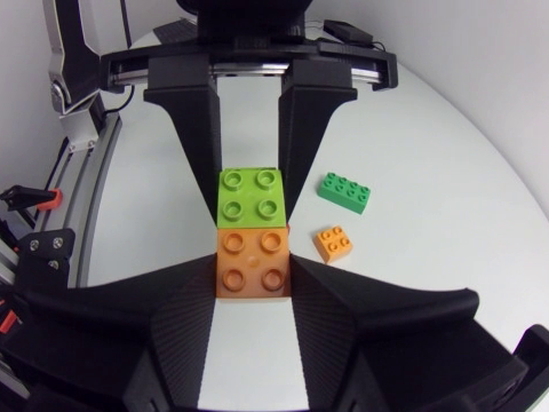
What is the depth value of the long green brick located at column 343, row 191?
323 millimetres
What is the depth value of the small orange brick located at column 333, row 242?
276 millimetres
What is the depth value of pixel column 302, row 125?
113 millimetres
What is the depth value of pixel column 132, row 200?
312 millimetres
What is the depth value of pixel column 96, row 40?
1912 millimetres
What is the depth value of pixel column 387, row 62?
118 millimetres
